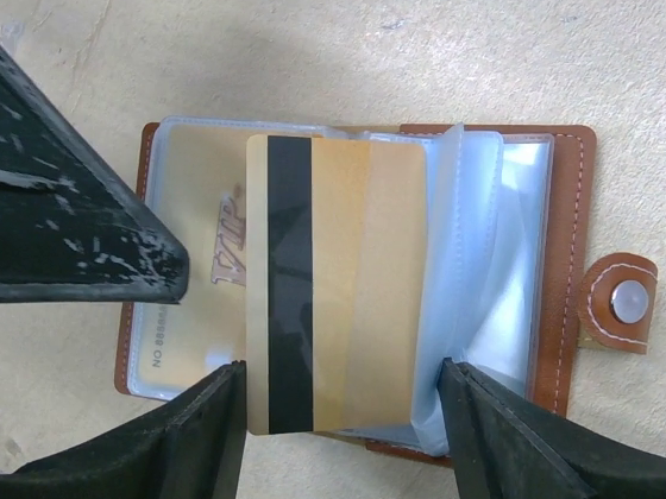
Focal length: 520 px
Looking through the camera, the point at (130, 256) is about 116 mm away.
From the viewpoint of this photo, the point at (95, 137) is 225 mm away.
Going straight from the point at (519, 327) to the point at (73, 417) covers 182 mm.
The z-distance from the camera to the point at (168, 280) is 121 mm.
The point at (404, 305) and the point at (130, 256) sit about 68 mm from each other.
